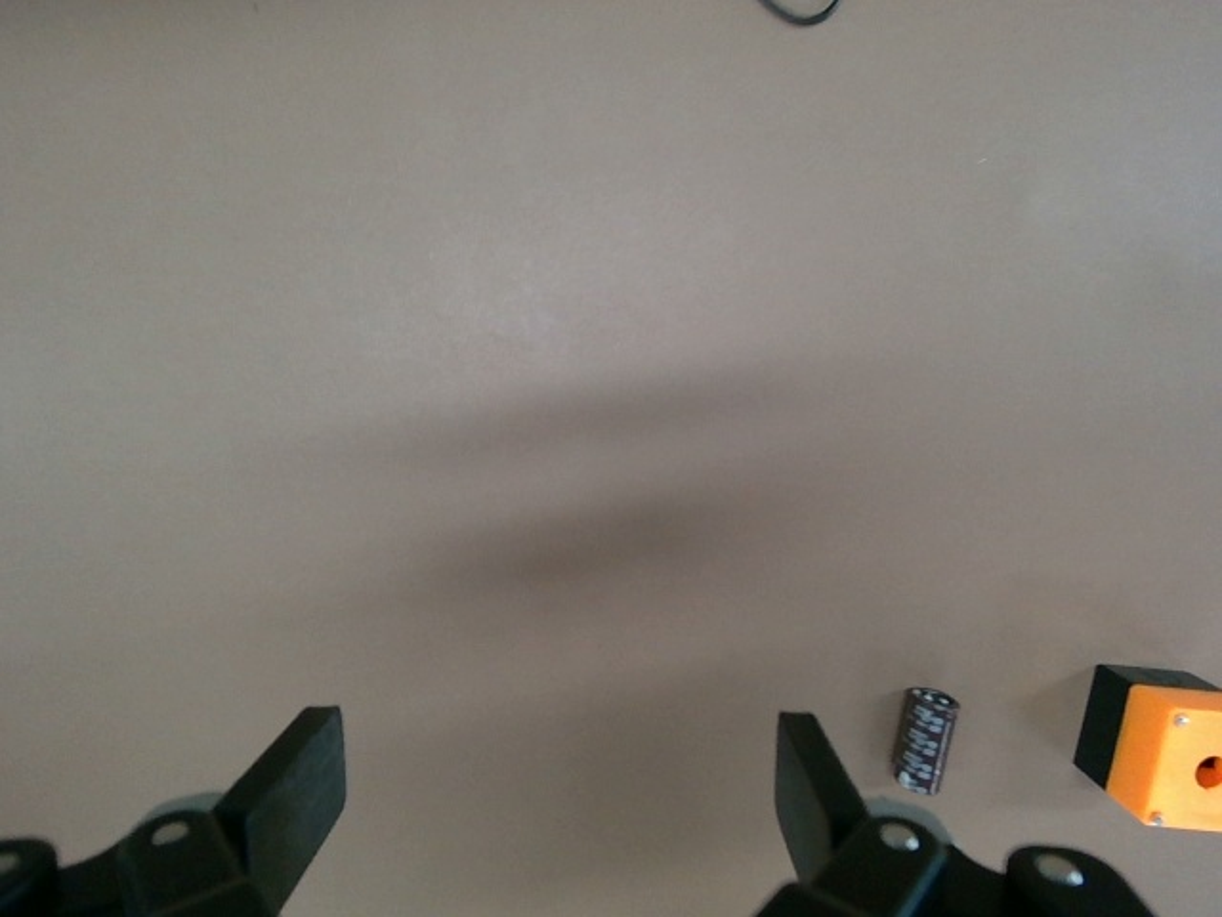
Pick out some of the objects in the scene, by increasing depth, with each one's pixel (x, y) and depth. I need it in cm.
1. orange and black box: [1152, 738], 45.1 cm
2. black cylindrical capacitor: [928, 717], 47.4 cm

